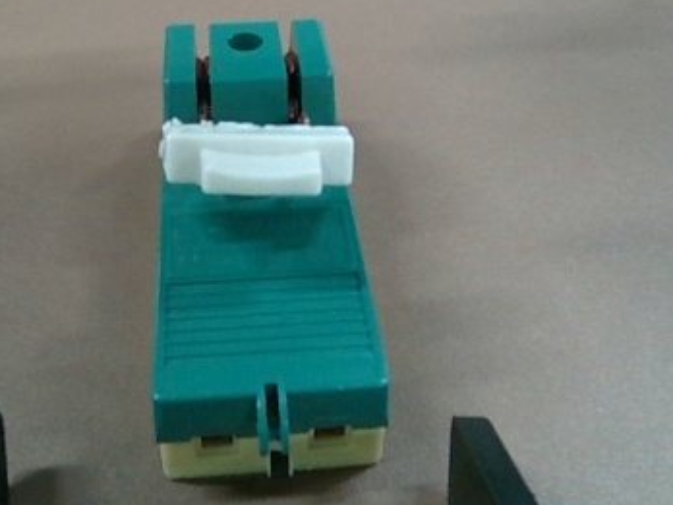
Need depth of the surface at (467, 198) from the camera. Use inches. 8.5 inches.
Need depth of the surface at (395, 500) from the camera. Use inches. 6.1 inches.
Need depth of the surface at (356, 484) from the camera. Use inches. 6.1 inches.
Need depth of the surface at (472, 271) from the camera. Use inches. 7.8 inches.
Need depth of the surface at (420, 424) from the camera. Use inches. 6.5 inches.
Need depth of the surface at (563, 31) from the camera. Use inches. 11.2 inches.
